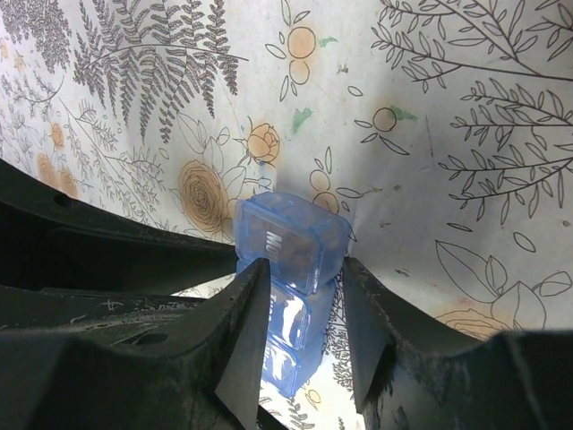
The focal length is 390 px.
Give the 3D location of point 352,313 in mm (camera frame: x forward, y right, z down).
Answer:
(116, 20, 30)

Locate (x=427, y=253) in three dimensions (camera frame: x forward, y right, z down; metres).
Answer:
(0.130, 0.049, 0.013)

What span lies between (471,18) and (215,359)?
10.6 centimetres

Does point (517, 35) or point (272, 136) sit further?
point (272, 136)

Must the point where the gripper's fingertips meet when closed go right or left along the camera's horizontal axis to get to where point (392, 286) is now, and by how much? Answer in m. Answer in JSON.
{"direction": "right", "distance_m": 0.032}

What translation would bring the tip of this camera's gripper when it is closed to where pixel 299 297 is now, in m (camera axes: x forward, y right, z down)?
(-0.004, -0.003, 0.011)

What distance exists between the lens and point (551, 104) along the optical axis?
96 millimetres

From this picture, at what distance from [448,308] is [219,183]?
11.9cm

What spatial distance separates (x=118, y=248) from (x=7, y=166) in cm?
5.3

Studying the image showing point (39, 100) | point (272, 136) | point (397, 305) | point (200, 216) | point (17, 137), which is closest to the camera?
point (397, 305)

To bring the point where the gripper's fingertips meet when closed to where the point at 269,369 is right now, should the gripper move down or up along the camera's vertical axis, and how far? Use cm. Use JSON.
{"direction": "down", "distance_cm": 4.8}

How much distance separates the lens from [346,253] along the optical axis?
15.3cm

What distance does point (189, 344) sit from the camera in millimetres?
72

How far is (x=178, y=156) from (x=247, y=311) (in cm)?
13.2

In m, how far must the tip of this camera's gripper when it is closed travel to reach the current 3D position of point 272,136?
0.056

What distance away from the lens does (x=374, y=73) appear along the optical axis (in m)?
0.125

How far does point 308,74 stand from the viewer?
142 mm

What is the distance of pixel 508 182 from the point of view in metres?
0.107

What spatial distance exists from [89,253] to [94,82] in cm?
13.1

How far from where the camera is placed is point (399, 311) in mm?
90

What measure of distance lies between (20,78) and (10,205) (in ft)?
0.761

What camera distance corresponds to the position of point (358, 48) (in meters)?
0.127

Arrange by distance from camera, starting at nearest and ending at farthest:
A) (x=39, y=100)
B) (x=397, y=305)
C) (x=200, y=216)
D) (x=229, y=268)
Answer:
(x=397, y=305) → (x=229, y=268) → (x=200, y=216) → (x=39, y=100)

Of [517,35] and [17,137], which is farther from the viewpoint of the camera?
[17,137]

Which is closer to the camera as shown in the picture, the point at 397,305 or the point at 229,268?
the point at 397,305

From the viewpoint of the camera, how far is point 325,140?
0.145m

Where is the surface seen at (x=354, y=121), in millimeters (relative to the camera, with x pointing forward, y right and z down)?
(135, 24, -33)
